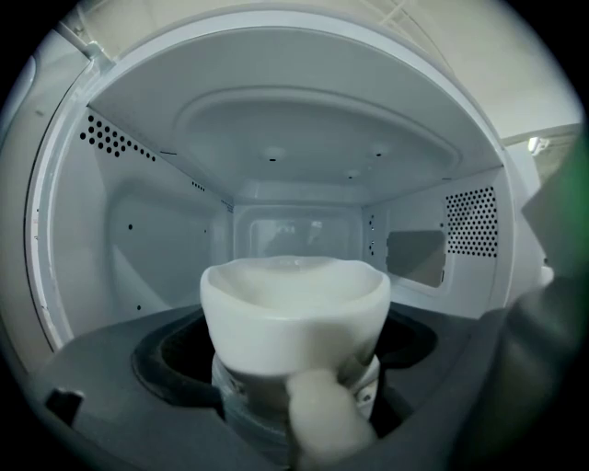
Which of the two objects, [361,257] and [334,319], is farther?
[361,257]

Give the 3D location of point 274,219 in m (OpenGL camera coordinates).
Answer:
(-0.040, 0.034, -0.286)

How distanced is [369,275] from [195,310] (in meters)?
0.108

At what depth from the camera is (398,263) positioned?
198mm

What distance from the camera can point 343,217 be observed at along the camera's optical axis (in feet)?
1.002

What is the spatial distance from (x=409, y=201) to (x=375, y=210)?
0.298 feet

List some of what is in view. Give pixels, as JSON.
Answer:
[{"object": "cup", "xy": [295, 313]}]

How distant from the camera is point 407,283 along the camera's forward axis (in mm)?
174

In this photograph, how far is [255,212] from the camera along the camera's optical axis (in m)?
0.276

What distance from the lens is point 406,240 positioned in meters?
0.185

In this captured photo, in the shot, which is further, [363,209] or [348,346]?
[363,209]

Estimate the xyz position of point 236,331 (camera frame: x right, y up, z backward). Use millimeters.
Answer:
(-24, -40, -49)

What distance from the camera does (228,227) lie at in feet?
0.822

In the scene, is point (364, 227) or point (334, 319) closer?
point (334, 319)

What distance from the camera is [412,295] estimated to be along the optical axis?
159 millimetres

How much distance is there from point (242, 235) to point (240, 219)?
3.2 cm

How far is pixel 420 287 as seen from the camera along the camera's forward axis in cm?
14.9

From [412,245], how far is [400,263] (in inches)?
1.56
